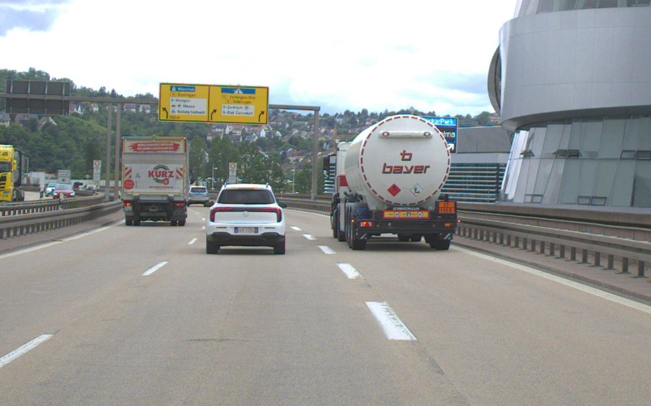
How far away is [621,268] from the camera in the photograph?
31.4m

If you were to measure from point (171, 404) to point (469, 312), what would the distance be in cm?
976

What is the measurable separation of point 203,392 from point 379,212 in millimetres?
29544

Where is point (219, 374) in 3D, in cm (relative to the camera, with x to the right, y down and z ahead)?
(-88, 141, 1434)

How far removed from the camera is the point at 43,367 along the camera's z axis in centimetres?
1459

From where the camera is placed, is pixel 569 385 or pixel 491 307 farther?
pixel 491 307

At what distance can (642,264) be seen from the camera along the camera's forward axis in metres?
30.2

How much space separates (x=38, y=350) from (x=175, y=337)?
6.55 feet

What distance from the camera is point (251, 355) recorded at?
1595 centimetres

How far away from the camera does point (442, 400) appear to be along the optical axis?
12.6m

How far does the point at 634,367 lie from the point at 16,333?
6.55 m

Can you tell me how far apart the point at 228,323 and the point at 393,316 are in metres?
2.48

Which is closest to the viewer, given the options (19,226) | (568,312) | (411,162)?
(568,312)

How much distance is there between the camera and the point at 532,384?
45.7ft

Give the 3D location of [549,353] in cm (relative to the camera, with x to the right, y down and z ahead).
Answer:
(213, 142, 1640)

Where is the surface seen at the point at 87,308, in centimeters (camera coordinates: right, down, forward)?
(-296, 130, 2142)

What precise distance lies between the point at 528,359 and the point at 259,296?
893 cm

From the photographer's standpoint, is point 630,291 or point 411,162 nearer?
point 630,291

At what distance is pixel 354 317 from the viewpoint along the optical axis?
2041cm

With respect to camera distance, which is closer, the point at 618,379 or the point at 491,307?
the point at 618,379

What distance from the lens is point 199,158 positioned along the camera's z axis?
6751cm

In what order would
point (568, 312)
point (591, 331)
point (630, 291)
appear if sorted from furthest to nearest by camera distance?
1. point (630, 291)
2. point (568, 312)
3. point (591, 331)

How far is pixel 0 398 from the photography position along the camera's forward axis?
12440mm
